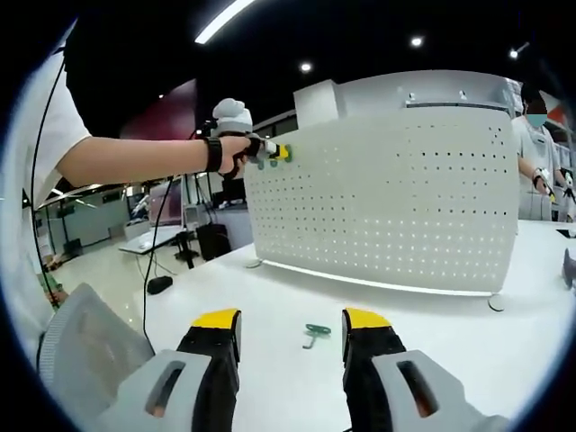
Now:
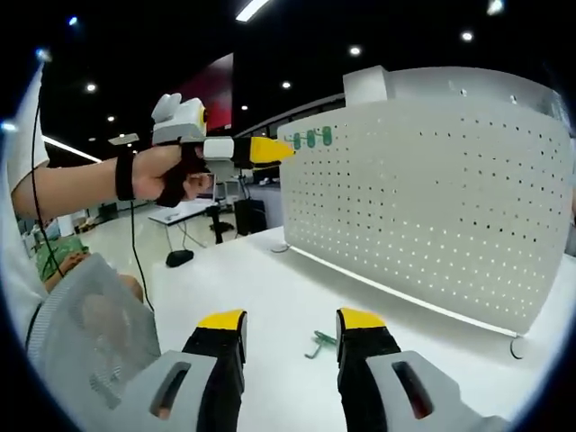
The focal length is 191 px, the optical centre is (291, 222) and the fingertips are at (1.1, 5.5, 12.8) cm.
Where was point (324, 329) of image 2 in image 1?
[313, 323]
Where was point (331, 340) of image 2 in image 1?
[324, 330]
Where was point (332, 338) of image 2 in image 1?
[324, 328]
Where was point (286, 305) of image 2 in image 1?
[273, 310]
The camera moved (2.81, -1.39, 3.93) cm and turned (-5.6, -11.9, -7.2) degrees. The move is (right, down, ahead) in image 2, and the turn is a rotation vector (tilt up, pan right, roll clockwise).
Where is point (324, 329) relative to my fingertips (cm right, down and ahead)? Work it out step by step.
Same point in image 1: (313, 323)
Lens distortion: too large to triangulate
Depth by eye ≈ 27.1 cm
Right of the camera ≈ 5.4 cm
Down from the camera ≈ 17.5 cm
Offset = (right, down, depth) − fingertips = (5.4, 17.5, 27.1) − (1.1, 5.5, 12.8) = (4.3, 12.0, 14.3) cm
Between the fingers? no
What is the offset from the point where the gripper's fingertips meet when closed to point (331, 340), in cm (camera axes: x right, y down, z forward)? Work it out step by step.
Same point in image 1: (324, 330)
Lens distortion: too large to triangulate
Depth by eye ≈ 23.3 cm
Right of the camera ≈ 5.9 cm
Down from the camera ≈ 17.1 cm
Offset = (right, down, depth) − fingertips = (5.9, 17.1, 23.3) − (1.1, 5.5, 12.8) = (4.8, 11.6, 10.5) cm
Between the fingers? no
